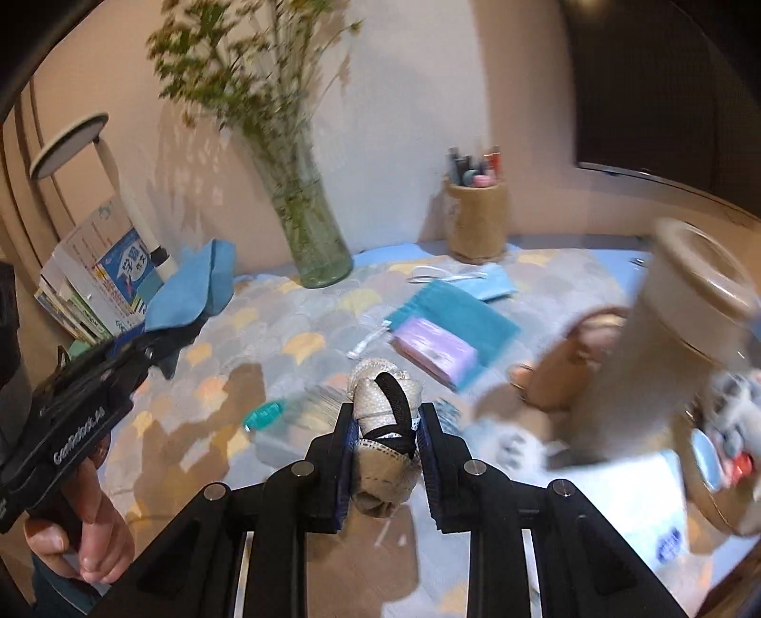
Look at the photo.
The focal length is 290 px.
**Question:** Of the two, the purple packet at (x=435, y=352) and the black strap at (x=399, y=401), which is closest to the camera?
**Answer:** The black strap

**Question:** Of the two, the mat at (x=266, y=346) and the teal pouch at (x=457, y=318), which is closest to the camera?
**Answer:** The teal pouch

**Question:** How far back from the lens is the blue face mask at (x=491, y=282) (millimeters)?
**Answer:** Approx. 329 millimeters

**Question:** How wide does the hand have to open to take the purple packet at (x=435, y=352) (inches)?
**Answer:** Approx. 1.8 inches

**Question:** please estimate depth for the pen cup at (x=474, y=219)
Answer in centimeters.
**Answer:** Approx. 34.3 centimeters

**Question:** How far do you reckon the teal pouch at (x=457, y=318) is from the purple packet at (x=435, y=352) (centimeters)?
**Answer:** Approx. 5.4 centimeters

